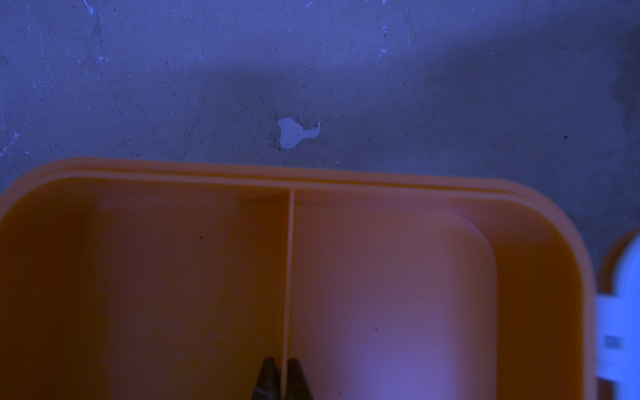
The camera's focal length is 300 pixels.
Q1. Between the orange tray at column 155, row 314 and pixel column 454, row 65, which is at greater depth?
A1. Pixel column 454, row 65

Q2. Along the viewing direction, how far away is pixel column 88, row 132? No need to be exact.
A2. 19 centimetres

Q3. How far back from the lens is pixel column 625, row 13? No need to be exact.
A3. 26 centimetres

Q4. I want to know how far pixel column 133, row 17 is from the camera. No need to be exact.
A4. 20 centimetres

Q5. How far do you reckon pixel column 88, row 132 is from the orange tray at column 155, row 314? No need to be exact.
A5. 16 centimetres

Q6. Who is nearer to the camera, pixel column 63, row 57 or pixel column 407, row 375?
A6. Pixel column 407, row 375

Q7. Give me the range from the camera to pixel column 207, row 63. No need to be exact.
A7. 21 centimetres

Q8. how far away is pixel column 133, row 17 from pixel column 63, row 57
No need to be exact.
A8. 6 centimetres

